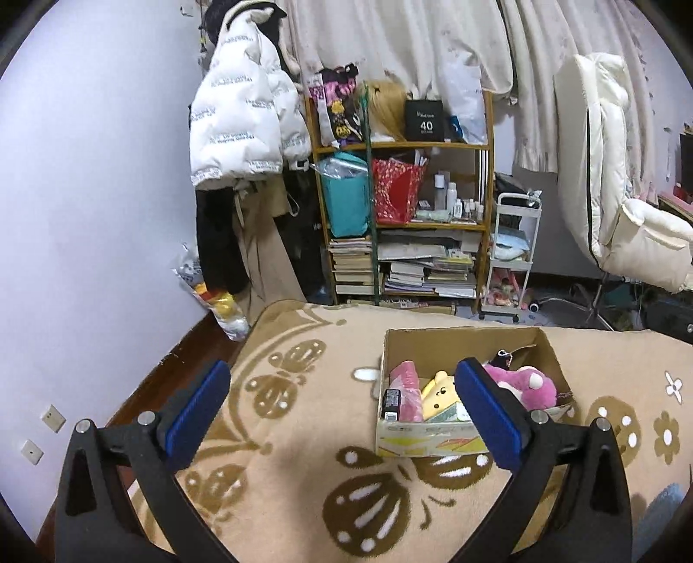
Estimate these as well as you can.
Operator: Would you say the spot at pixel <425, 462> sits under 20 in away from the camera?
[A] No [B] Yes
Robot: B
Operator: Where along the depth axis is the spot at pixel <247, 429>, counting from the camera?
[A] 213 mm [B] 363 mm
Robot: B
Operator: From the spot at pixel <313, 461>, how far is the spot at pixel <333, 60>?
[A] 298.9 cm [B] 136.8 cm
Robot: B
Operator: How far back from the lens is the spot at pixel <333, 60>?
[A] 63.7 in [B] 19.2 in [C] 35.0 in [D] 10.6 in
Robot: C
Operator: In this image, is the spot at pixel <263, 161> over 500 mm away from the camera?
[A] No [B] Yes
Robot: B
